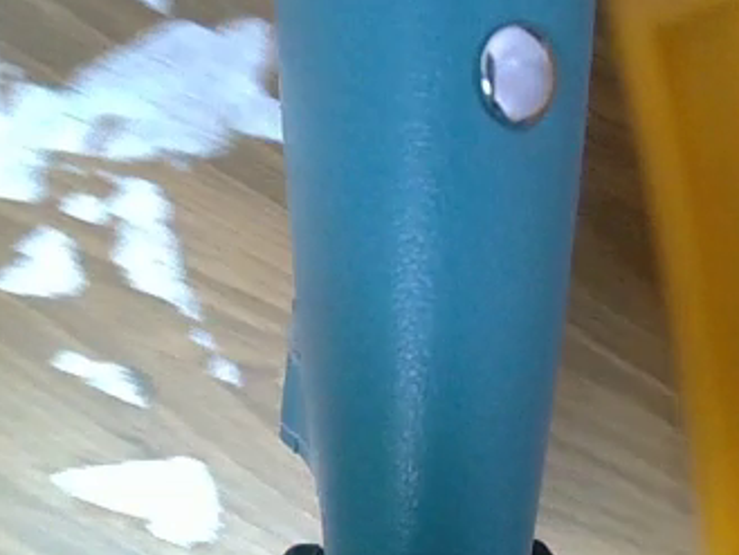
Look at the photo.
- Need the closer of the surface at (227, 257) and the surface at (490, 237) to the camera.
- The surface at (490, 237)
- what depth is the surface at (735, 326) at
- Approximately 13.1 centimetres
- How far is the surface at (46, 232) from where the picture was taken?
- Approximately 18.8 centimetres
- How far is the teal leather card holder located at (421, 266) from me, looking through this camera?
- Approximately 6.0 centimetres
- Going by depth from the camera, is the surface at (147, 223) the nearer one relative to the surface at (396, 41)? (yes/no)
- No
- depth from camera for the surface at (286, 479)
- Approximately 18.2 centimetres
